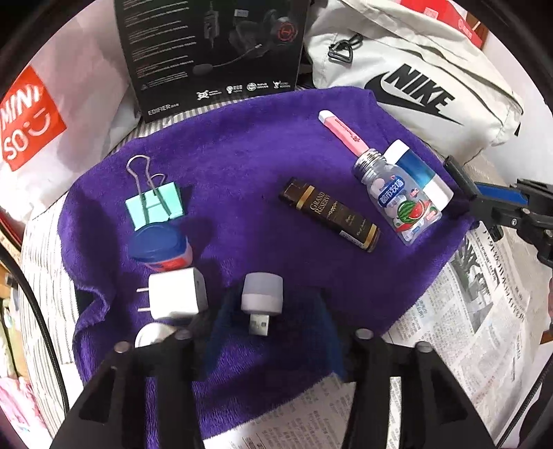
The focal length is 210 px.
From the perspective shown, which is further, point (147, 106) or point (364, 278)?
point (147, 106)

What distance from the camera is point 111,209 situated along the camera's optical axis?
142 mm

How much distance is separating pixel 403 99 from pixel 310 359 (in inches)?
12.00

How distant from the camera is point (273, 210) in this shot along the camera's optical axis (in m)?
0.157

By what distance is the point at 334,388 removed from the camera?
4.36 inches

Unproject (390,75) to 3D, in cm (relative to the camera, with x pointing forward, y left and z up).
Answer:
(17.6, -14.7, 20.8)

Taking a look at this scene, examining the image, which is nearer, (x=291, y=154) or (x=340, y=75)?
(x=291, y=154)

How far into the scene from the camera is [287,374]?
11.0 centimetres

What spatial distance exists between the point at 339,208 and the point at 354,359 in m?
0.109

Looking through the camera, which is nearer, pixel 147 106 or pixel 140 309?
pixel 140 309

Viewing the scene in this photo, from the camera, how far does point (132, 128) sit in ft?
0.641

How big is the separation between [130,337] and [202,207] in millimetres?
109

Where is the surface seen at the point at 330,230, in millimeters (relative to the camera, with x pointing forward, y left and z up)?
(153, -42, 7)

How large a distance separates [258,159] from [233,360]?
16.0 centimetres

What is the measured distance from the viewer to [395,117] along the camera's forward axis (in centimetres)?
22.3

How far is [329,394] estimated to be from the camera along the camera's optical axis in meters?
0.109

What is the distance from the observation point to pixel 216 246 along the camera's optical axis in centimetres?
14.2

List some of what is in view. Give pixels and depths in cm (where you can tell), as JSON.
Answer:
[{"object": "newspaper", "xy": [484, 311]}, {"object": "purple towel", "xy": [241, 165], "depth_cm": 17.4}, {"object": "white charger", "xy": [176, 296], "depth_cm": 10.1}, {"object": "USB night light", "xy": [261, 300], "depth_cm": 10.9}]
